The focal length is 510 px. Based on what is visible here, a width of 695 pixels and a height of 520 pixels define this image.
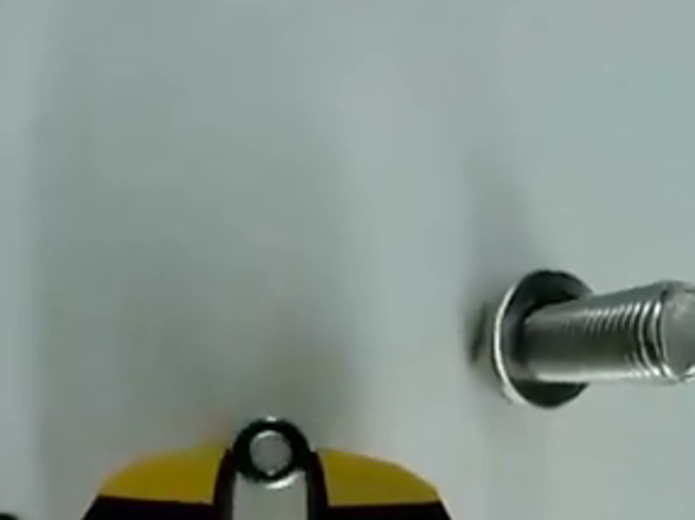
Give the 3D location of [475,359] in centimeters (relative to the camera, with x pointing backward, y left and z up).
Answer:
(-13.7, -3.6, -2.7)

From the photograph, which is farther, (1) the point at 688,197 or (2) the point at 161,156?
(1) the point at 688,197

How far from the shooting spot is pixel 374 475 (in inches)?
3.81

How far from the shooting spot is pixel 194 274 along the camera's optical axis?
0.128 metres

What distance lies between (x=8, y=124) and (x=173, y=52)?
5.5 centimetres

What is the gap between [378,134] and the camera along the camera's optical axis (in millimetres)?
144

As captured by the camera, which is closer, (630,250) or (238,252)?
(238,252)

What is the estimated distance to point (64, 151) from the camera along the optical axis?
0.416 feet

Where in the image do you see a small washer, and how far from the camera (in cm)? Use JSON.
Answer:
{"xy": [272, 451], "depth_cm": 12.3}

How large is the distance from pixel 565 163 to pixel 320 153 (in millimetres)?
80

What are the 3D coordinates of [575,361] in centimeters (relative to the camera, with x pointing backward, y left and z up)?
(-10.1, -4.9, -2.2)

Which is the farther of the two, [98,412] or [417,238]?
[417,238]

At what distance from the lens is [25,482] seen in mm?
109

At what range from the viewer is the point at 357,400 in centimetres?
13.0

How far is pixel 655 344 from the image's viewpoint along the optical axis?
7.6 cm

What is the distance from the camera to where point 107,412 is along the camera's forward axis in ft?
0.386

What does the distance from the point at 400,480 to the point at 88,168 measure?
112 mm

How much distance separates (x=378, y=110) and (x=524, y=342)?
76 mm
